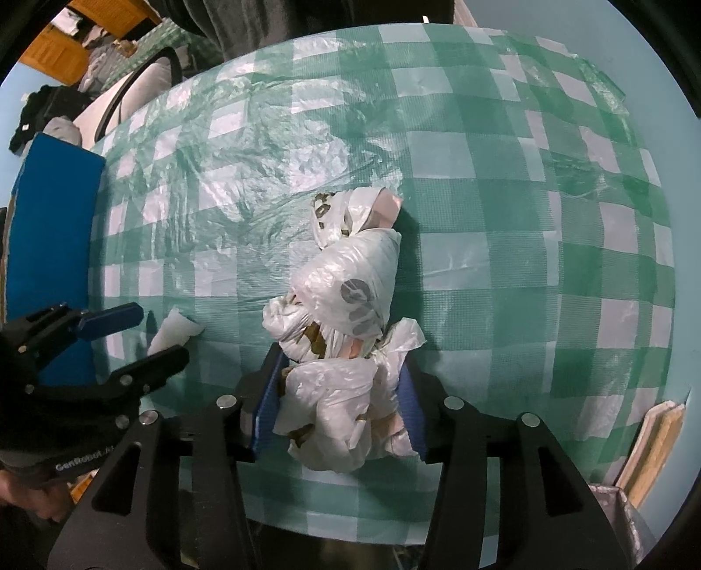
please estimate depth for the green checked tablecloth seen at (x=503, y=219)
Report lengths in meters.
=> Around 0.121 m
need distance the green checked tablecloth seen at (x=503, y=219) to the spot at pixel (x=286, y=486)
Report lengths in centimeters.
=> Around 21.2 cm
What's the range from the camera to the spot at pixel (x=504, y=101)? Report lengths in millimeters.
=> Around 120 mm
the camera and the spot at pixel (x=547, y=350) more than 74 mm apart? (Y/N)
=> Y
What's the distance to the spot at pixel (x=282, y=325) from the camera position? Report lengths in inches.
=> Around 4.2 in
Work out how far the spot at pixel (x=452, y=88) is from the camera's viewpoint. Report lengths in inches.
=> Around 5.0 in
